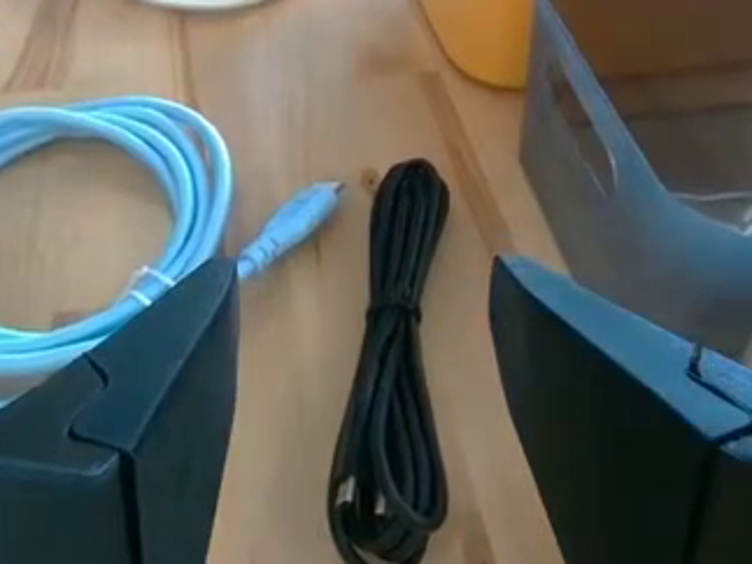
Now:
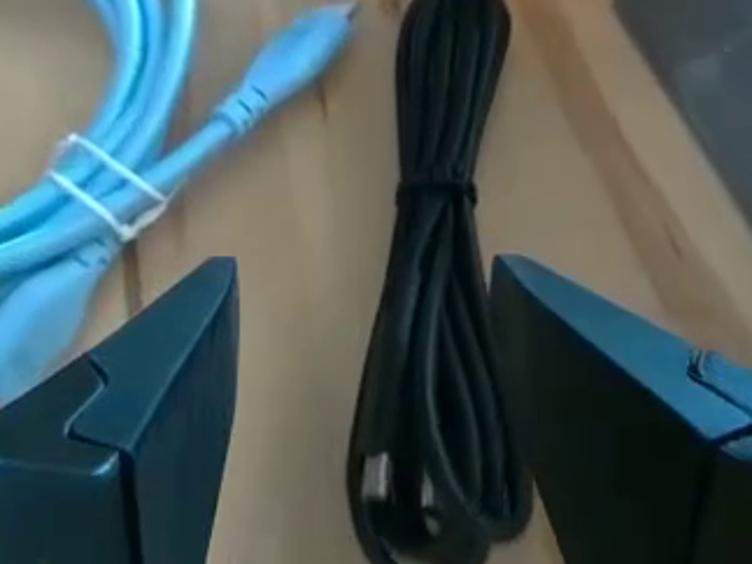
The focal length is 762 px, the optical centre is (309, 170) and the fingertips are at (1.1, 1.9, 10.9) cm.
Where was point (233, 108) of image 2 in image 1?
[255, 251]
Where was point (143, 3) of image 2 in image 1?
[194, 177]
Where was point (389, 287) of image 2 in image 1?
[358, 376]
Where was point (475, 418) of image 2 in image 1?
[410, 453]
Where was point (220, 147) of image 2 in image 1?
[246, 278]
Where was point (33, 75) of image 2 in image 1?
[115, 225]
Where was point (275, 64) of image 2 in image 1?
[285, 222]
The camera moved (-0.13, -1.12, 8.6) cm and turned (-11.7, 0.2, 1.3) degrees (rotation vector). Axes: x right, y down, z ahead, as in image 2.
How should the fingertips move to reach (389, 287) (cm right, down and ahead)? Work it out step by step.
In image 1: (358, 376)
Lens distortion: small
Corrected for the turn = (358, 376) rotated by (11.7, -0.2, -1.3) degrees = (357, 215)
Disparity in y = 215 - 287 = -72 px
Pixels from centre = 215 - 170 = 45 px
Depth = (focal length * move down - pixels from centre * move ahead) / disparity = (762 * (-1.12) - 45 * 8.6) / (-72) = (-853.44 - 387) / (-72) = -1240.44 / (-72) = 17.2 cm
Right of the camera = (x - centre x) * depth / focal length = (389 - 309) * 17.2 / 762 = 1.8 cm
Down from the camera = (y - centre y) * depth / focal length = (287 - 170) * 17.2 / 762 = 2.6 cm
From the fingertips = (right, down, depth) - fingertips = (1.8, 2.6, 17.2) - (1.1, 1.9, 10.9) = (0.7, 0.7, 6.3) cm
Between the fingers? no
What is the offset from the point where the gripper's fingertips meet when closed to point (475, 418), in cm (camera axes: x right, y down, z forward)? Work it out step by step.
In image 1: (410, 453)
Lens distortion: small
Corrected for the turn = (410, 453) rotated by (11.7, -0.2, -1.3) degrees = (407, 284)
Disparity in y = 284 - 418 = -134 px
Pixels from centre = 284 - 170 = 114 px
Depth = (focal length * move down - pixels from centre * move ahead) / disparity = (762 * (-1.12) - 114 * 8.6) / (-134) = (-853.44 - 980.4) / (-134) = -1833.84 / (-134) = 13.7 cm
Right of the camera = (x - centre x) * depth / focal length = (475 - 309) * 13.7 / 762 = 3.0 cm
Down from the camera = (y - centre y) * depth / focal length = (418 - 170) * 13.7 / 762 = 4.5 cm
From the fingertips = (right, down, depth) - fingertips = (3.0, 4.5, 13.7) - (1.1, 1.9, 10.9) = (1.9, 2.6, 2.8) cm
Between the fingers? no
